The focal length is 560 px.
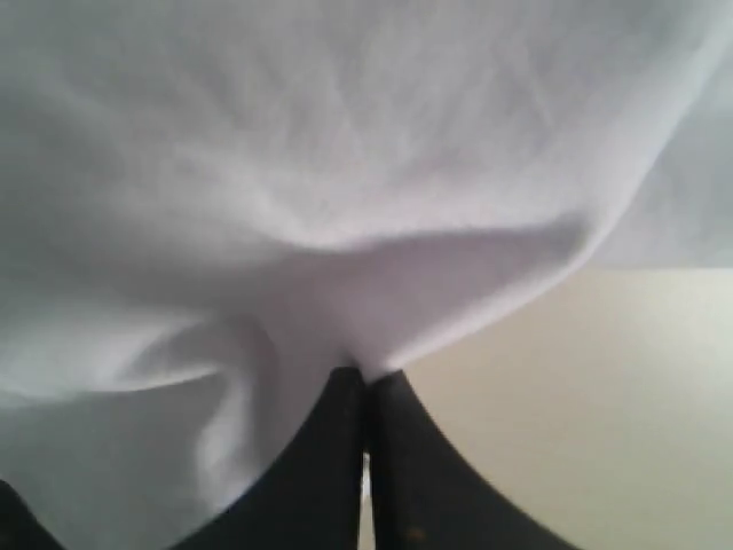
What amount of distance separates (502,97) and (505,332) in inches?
3.25

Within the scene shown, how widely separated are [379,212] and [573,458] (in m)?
0.144

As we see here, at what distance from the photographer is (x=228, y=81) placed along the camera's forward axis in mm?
130

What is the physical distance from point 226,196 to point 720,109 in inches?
5.26

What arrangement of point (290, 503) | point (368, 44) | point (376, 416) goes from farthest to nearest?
point (368, 44) → point (376, 416) → point (290, 503)

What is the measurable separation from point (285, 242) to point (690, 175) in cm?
11.6

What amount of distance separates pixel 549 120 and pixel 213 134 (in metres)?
0.083

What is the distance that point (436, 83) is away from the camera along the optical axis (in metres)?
0.137

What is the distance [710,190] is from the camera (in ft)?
0.535

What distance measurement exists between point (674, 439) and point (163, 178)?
0.213 m

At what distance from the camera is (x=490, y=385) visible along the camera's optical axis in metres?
0.202

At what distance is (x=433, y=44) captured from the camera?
0.134 m

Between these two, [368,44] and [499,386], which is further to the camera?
[499,386]

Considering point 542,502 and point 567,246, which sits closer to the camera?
point 567,246

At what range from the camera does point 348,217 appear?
0.480ft

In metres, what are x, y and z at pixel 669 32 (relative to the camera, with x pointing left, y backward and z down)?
(-0.075, -0.140, -0.054)

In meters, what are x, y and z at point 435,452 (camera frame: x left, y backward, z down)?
(-0.010, -0.084, 0.030)

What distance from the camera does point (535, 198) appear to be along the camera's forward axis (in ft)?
0.495

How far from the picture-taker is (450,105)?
0.459ft

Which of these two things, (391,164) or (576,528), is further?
(576,528)

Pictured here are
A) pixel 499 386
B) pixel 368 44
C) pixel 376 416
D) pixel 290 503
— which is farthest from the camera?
pixel 499 386

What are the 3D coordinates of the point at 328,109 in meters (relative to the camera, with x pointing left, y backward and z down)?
(0.009, -0.136, -0.034)

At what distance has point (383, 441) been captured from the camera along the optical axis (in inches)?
3.52
